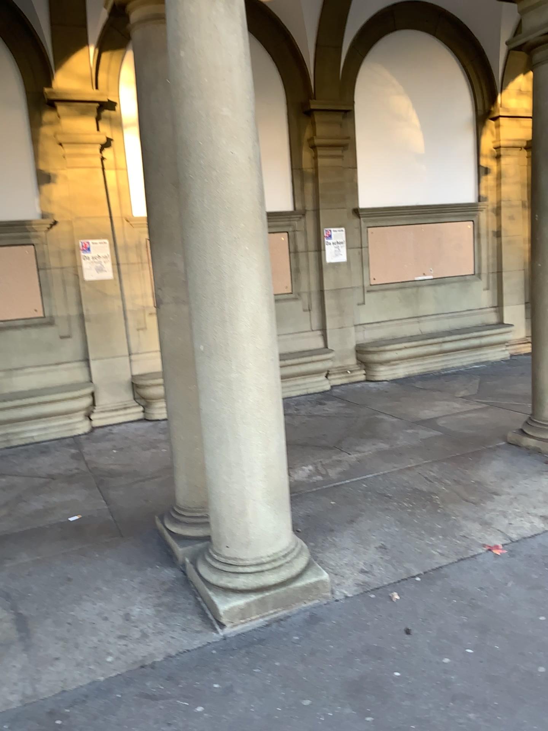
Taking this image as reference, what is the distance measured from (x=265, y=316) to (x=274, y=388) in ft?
1.16

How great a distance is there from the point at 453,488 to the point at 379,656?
6.02ft

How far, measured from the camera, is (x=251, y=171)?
2697 millimetres

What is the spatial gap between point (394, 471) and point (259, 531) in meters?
1.90

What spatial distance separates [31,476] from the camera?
480 cm

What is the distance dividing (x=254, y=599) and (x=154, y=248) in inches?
75.0

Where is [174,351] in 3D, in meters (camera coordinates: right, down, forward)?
(-0.55, -0.03, 3.37)

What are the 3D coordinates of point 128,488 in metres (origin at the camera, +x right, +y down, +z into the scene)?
(-1.08, 0.98, 4.55)

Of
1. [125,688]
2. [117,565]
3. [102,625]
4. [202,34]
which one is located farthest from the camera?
[117,565]

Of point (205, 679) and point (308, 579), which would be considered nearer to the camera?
point (205, 679)

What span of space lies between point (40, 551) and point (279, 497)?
1684 mm

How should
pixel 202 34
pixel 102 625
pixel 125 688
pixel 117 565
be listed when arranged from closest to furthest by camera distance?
pixel 125 688 → pixel 202 34 → pixel 102 625 → pixel 117 565

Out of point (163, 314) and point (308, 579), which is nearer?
point (308, 579)

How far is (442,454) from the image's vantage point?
4.79m

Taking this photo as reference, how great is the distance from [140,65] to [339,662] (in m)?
3.05

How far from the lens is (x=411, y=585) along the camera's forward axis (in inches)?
118

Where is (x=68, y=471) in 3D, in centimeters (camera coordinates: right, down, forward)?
(-167, 93, 495)

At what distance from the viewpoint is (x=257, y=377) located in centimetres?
282

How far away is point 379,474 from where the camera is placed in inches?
177

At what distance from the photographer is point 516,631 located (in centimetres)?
259

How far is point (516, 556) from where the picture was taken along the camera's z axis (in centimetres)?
317

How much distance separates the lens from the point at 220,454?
2.84 m

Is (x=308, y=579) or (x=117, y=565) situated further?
(x=117, y=565)
